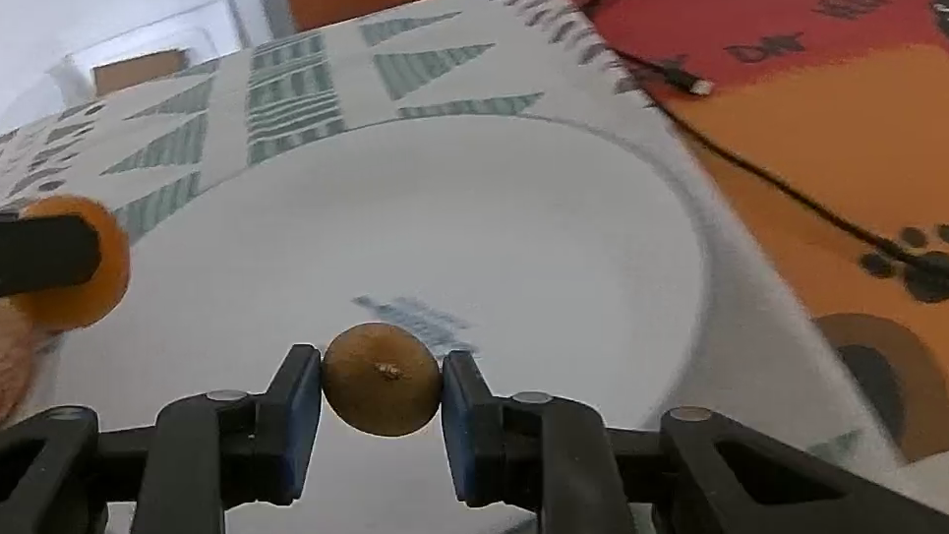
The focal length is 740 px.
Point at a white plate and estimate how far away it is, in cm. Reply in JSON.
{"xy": [537, 246], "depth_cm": 25.1}
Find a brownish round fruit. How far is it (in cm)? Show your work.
Location: (378, 371)
Edges: (376, 434), (387, 325)
Apparent size = sqrt((387 - 376)^2 + (434 - 325)^2) = 110 px
True size ≈ 2.0 cm
Distance = focal length * true size / apparent size = 740 * 2.0 / 110 = 13.5 cm
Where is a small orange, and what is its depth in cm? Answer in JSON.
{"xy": [78, 304], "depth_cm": 15.9}
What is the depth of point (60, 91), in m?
1.660
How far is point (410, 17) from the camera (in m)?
0.541
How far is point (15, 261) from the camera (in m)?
0.138
